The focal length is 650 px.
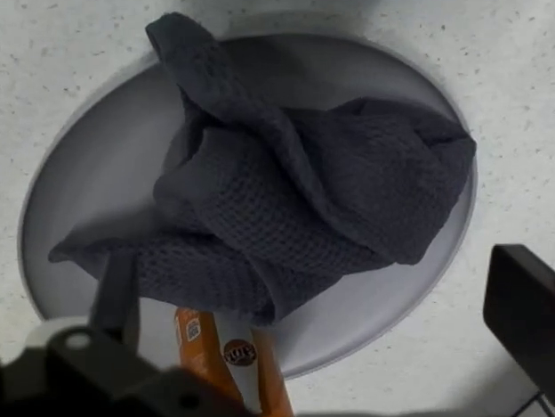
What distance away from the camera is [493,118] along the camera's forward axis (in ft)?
1.269

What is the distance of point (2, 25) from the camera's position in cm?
27.6

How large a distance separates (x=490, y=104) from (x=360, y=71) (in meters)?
0.090

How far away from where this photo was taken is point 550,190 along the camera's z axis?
437 millimetres

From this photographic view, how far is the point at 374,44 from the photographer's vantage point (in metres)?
0.317

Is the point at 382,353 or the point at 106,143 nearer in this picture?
the point at 106,143

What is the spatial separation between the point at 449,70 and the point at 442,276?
0.160 meters

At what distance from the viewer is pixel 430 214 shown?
0.330 m

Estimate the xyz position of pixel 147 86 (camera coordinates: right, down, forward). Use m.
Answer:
(-0.062, -0.058, 0.303)

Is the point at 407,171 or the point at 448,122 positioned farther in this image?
the point at 448,122

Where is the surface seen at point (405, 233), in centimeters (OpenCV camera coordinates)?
(6.0, 1.2, 32.0)

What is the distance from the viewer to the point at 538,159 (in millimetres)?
417

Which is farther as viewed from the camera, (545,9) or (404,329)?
(404,329)

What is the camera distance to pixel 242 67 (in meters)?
0.313

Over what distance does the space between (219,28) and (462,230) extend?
0.668 feet

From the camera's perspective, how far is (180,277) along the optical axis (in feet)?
1.049

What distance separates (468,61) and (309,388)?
0.274 metres

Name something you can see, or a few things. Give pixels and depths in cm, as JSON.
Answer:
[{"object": "crumpled dark grey cloth", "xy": [292, 191], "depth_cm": 28.8}, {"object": "orange can", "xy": [203, 346], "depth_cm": 36.8}, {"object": "grey plate", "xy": [96, 155], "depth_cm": 32.4}]
